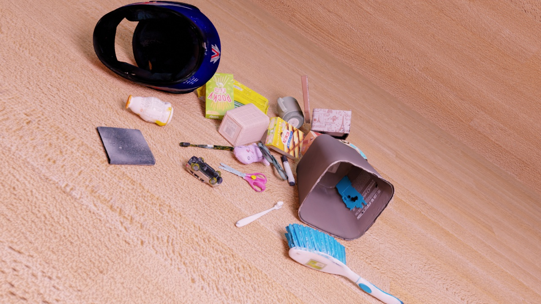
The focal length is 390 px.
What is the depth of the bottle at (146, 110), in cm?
95.0
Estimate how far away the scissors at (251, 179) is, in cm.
97.3
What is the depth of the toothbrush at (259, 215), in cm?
89.0
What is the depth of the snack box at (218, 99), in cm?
116.4
